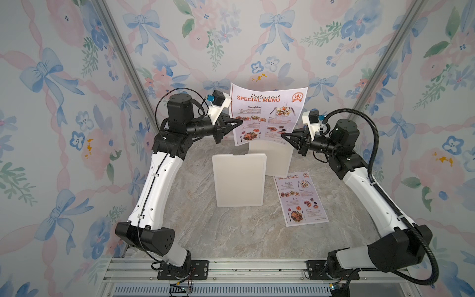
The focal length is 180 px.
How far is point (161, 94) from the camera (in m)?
1.01
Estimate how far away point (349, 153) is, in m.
0.57
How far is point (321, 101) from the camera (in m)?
1.05
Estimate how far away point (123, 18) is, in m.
0.75
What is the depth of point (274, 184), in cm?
102.4
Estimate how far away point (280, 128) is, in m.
0.63
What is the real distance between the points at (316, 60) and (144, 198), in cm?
93.0
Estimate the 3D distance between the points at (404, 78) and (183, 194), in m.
1.15
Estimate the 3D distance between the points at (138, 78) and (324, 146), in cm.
92.7
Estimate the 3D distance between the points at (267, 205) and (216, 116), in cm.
58.8
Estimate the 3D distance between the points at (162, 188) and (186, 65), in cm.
70.6
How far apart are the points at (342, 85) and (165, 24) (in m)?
0.90
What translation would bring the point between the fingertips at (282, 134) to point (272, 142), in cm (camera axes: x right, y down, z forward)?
-2.6, 2.5, 4.9
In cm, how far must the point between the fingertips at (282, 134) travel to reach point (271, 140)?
6.1
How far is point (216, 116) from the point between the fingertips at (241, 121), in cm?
10.8
